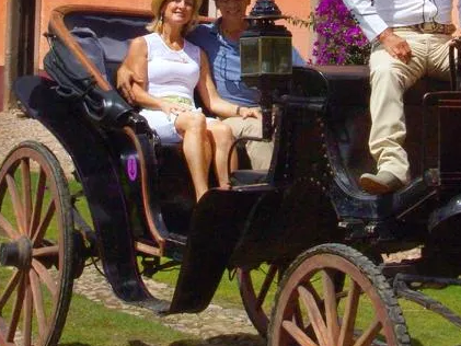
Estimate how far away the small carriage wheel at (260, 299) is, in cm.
647.7
